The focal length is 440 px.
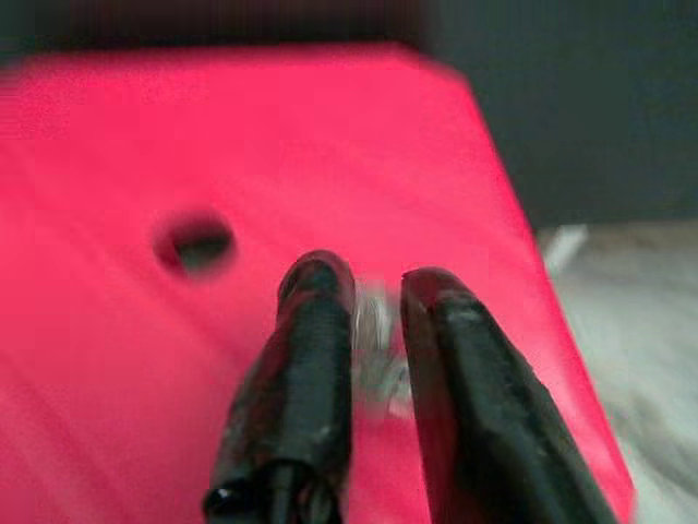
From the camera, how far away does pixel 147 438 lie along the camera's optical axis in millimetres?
119

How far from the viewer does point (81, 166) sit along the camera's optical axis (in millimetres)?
181

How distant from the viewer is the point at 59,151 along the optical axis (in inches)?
7.36

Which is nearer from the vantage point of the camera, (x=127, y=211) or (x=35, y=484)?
(x=35, y=484)

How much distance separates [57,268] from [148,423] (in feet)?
0.23

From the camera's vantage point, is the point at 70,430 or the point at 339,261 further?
the point at 70,430

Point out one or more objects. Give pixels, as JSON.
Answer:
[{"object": "keys", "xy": [375, 350]}]

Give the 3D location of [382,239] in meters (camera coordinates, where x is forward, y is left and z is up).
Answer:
(0.160, -0.013, 0.007)

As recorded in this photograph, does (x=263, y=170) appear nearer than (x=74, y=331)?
No

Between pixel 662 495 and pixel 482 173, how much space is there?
0.55 m

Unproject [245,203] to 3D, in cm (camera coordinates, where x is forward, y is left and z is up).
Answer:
(17.0, 3.9, 2.1)

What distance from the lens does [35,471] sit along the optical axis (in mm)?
116

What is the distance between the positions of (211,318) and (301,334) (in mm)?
87

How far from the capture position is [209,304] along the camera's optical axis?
0.14 m

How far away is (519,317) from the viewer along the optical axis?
14.5cm

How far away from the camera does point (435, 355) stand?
0.07 metres

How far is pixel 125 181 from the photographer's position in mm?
177

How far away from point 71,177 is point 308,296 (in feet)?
0.50
